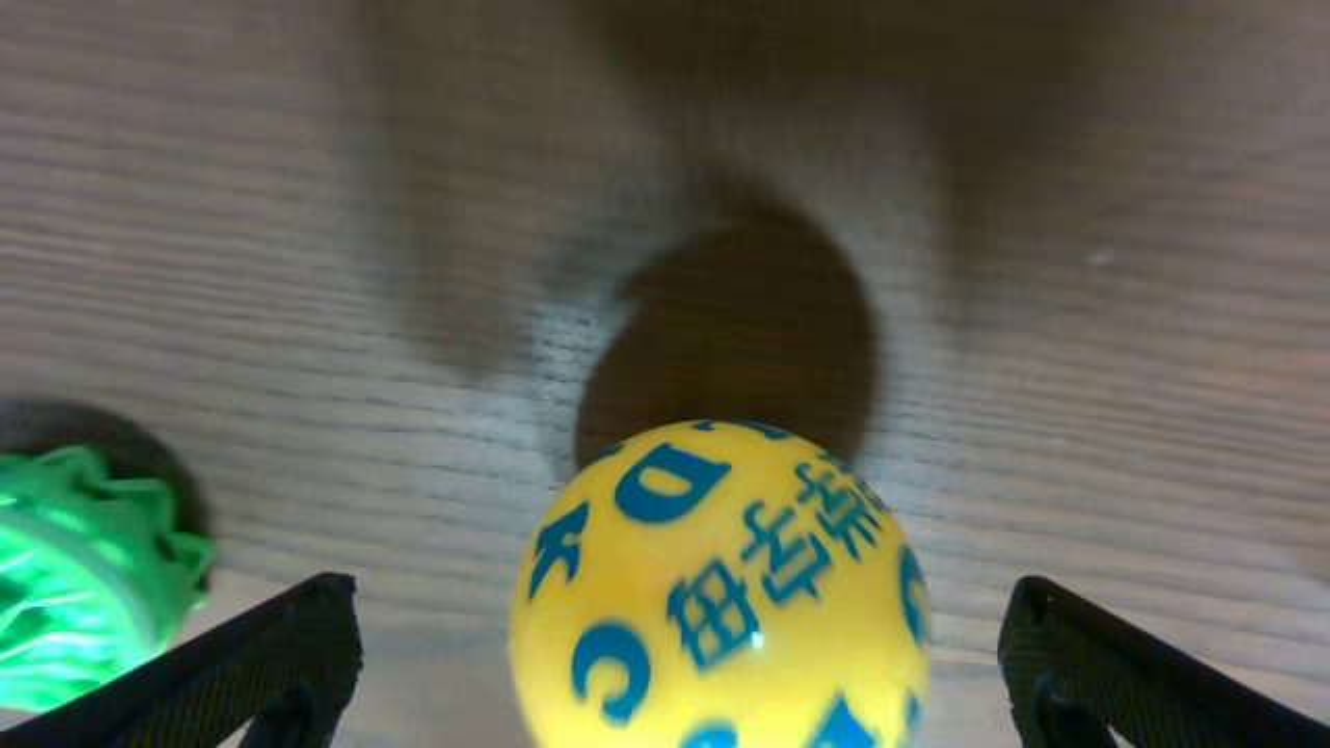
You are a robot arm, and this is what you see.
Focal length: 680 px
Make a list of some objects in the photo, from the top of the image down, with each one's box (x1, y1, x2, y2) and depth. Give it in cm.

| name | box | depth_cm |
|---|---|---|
| yellow ball | [509, 422, 929, 748] | 8.1 |
| green plastic toy | [0, 447, 214, 713] | 12.3 |

